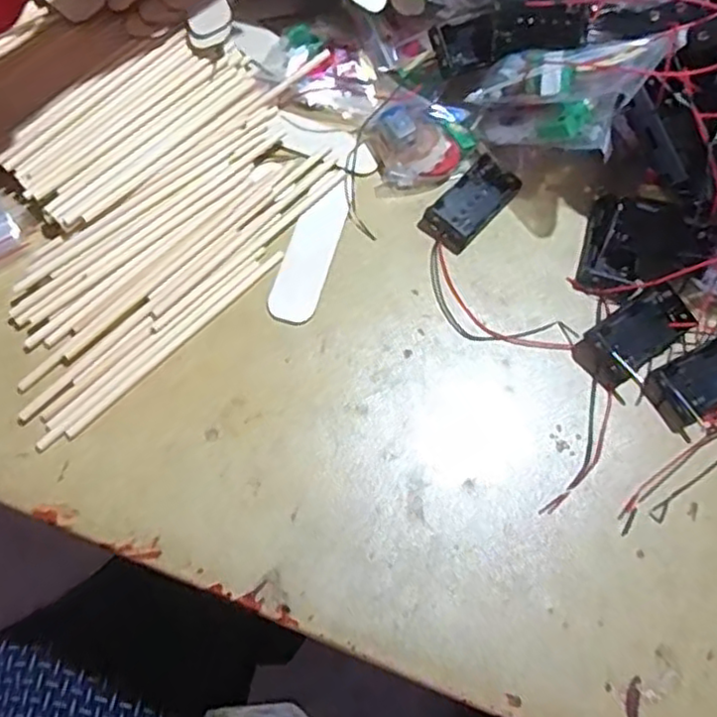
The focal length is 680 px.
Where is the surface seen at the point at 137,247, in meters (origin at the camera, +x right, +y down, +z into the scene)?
(-0.126, -0.064, 0.381)

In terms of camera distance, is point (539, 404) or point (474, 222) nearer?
point (539, 404)

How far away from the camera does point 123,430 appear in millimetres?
352

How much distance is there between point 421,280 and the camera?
0.399 metres

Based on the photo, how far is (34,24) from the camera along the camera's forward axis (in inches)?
16.70

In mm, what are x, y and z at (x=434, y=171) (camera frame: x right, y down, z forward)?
(47, -117, 416)

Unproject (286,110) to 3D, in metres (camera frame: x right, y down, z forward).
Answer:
(-0.047, -0.160, 0.425)

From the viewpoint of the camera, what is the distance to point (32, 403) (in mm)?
349

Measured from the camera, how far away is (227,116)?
16.37 inches

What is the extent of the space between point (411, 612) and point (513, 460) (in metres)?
0.091

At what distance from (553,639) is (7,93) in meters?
0.426

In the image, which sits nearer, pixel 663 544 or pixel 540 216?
pixel 663 544

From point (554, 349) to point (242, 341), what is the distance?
6.91 inches

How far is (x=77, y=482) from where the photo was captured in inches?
13.41

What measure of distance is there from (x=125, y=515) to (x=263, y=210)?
0.186 metres

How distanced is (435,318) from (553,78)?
0.506 feet

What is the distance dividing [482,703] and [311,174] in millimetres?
297

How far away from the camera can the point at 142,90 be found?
15.94 inches

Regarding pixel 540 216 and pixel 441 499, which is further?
pixel 540 216

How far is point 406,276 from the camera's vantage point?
0.400 meters

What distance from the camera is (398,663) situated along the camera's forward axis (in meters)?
0.326
